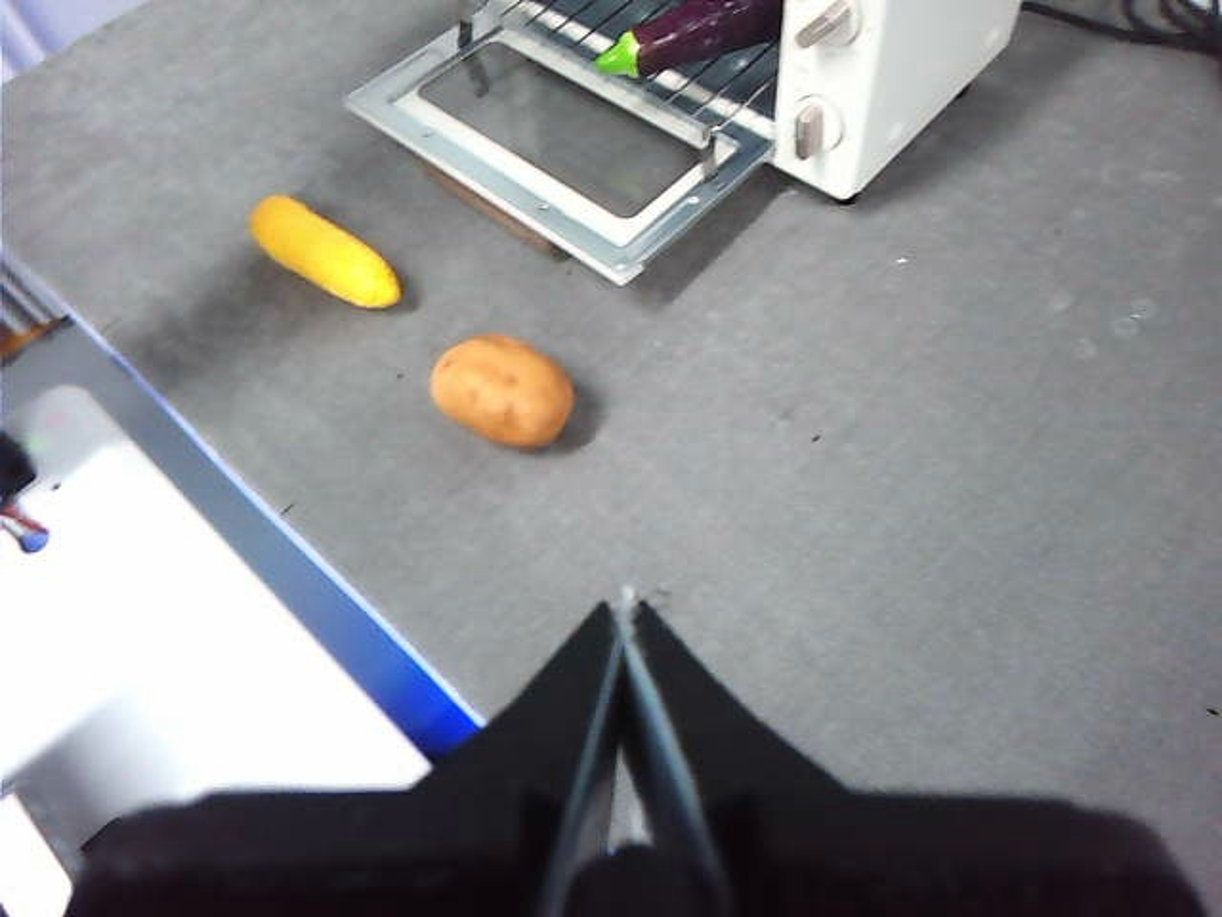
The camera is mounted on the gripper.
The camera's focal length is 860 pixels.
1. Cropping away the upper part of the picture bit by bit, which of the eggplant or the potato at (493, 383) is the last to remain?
the potato
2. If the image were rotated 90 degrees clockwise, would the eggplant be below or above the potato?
below
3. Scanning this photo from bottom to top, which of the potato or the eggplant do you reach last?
the eggplant
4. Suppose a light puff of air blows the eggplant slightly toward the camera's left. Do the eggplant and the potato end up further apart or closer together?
closer together
